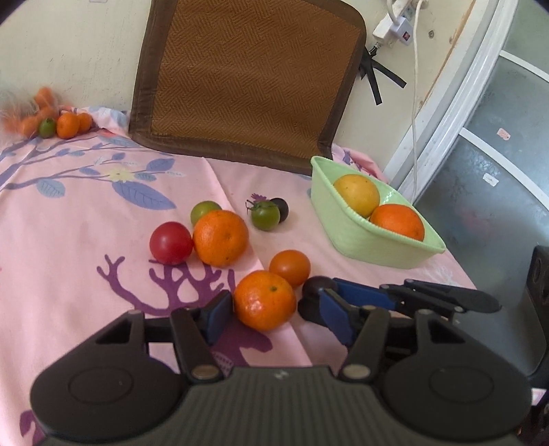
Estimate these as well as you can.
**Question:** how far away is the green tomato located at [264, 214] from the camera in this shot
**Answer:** The camera is 0.237 meters from the green tomato located at [264, 214].

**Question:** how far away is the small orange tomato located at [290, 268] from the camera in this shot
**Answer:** The camera is 0.189 meters from the small orange tomato located at [290, 268].

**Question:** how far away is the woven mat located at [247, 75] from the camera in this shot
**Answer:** The camera is 0.357 meters from the woven mat located at [247, 75].

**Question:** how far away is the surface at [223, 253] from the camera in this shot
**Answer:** The camera is 0.173 meters from the surface at [223, 253].

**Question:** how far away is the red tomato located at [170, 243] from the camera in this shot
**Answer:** The camera is 0.159 meters from the red tomato located at [170, 243].

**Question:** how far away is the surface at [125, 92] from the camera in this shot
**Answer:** The camera is 0.307 meters from the surface at [125, 92].

